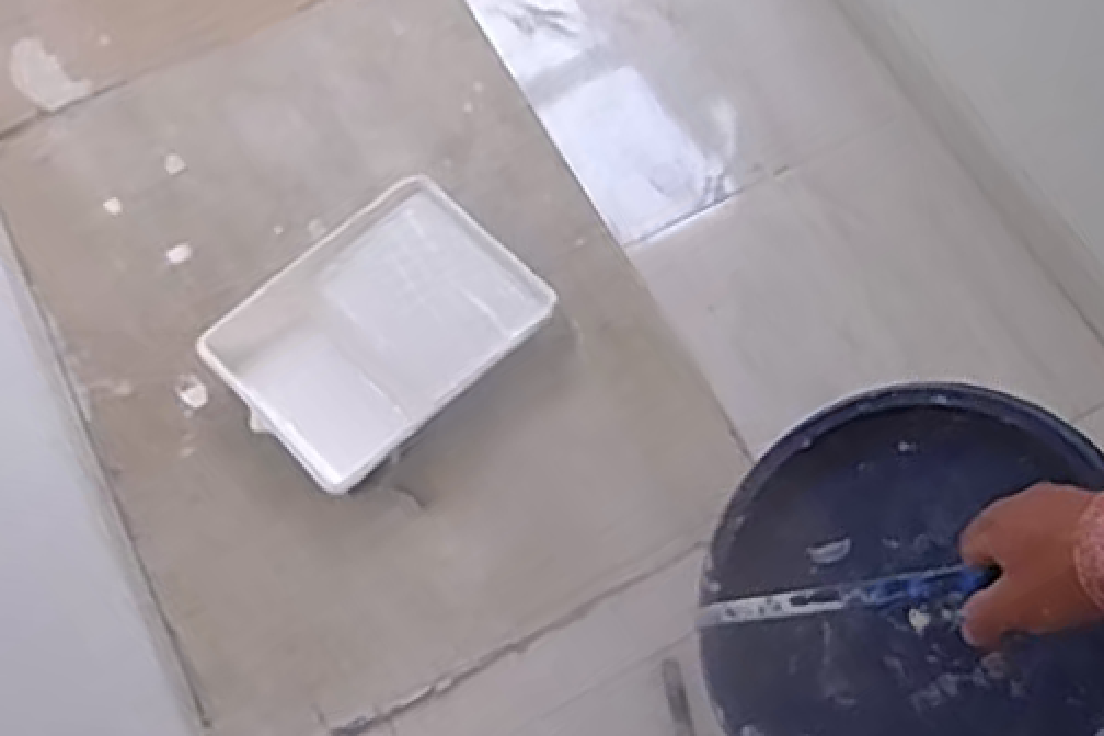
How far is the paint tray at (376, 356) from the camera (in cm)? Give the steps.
Endpoints: (254, 429), (486, 229)
True size ~ 38.4 cm
Apparent size = sqrt((486 - 254)**2 + (429 - 229)**2) = 306 px
Focal length ~ 1240 px
Depth = focal length * true size / apparent size = 1240 * 38.4 / 306 = 155.6 cm
